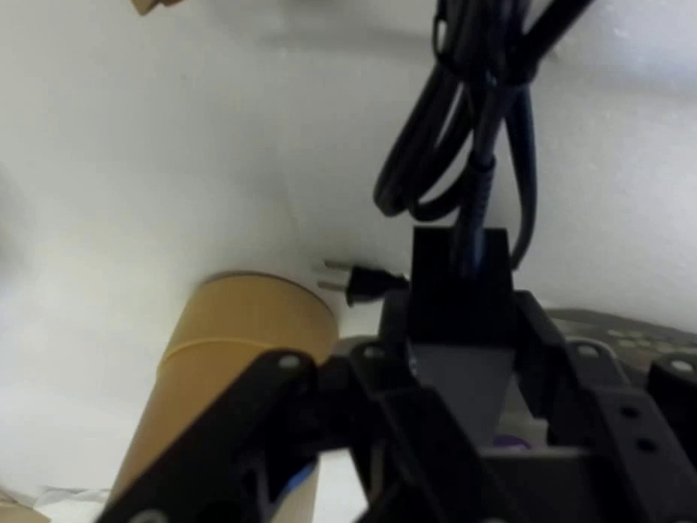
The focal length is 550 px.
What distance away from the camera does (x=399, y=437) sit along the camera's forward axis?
0.295 feet

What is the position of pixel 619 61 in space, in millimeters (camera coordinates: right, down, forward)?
(90, -66, 183)

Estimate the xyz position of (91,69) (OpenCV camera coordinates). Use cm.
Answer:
(-9.9, -7.4, 21.5)

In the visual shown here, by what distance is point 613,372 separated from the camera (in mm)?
117

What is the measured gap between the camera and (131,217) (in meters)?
0.27

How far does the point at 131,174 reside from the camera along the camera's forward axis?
24.9 centimetres

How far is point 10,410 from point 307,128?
35.3 centimetres

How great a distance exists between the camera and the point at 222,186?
24.7 centimetres

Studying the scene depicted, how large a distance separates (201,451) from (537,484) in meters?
0.06

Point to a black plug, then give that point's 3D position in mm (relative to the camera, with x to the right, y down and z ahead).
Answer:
(373, 284), at (12, 11, 270)

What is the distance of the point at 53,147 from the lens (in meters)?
0.24

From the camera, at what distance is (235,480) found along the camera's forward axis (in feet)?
0.29

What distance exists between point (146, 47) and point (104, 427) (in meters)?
0.32

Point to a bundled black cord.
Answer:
[454, 142]

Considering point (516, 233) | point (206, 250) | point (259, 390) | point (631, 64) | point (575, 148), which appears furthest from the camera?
point (206, 250)

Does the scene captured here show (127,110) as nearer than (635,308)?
Yes

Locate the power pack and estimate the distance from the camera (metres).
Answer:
(462, 282), 0.148 metres

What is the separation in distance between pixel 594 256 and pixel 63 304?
0.936 feet

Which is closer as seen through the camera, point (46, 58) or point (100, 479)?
point (46, 58)

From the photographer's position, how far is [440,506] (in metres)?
0.07
